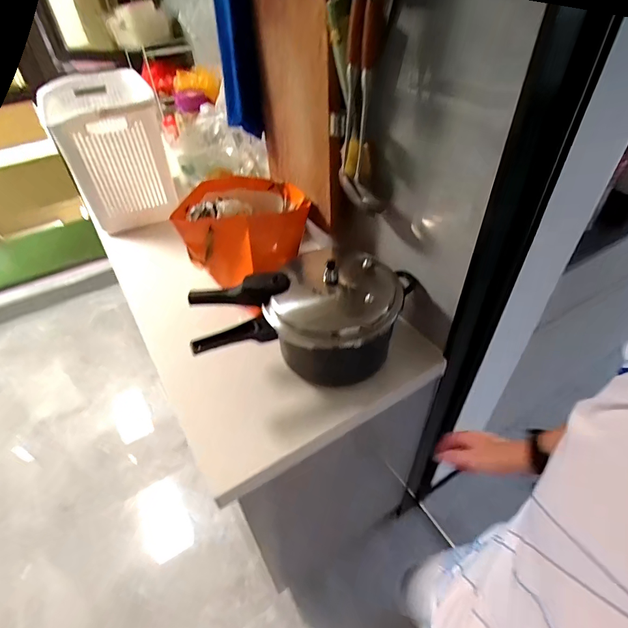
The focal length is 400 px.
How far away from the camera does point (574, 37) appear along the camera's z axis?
449 mm

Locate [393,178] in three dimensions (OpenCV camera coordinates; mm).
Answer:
(165, -282, 824)

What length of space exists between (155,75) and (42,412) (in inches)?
63.97

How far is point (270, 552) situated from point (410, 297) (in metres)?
1.056

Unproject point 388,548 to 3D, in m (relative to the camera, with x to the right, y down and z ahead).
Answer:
(0.264, 0.829, 1.400)

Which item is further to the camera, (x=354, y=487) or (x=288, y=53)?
(x=354, y=487)

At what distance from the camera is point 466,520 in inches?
55.58

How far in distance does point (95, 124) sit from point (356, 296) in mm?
829

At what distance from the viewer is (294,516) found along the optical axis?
1387 mm

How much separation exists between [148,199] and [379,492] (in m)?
1.273

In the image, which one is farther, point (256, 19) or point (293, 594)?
point (293, 594)

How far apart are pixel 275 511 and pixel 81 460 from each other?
0.884 meters

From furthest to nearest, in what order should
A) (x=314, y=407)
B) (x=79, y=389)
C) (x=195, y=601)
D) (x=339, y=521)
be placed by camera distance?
1. (x=79, y=389)
2. (x=339, y=521)
3. (x=195, y=601)
4. (x=314, y=407)

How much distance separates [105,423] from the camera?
1.752m

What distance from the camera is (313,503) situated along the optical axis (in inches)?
55.86

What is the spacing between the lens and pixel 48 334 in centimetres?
186.6

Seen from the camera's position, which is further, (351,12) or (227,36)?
(227,36)

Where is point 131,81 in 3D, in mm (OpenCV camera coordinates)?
(-570, -729, 1239)

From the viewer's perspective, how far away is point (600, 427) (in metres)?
0.254

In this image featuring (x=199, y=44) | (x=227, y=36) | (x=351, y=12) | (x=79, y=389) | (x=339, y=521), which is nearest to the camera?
(x=351, y=12)

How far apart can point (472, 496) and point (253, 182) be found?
4.175 feet

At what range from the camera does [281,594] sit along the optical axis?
1.260m

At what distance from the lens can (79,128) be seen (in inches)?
39.67
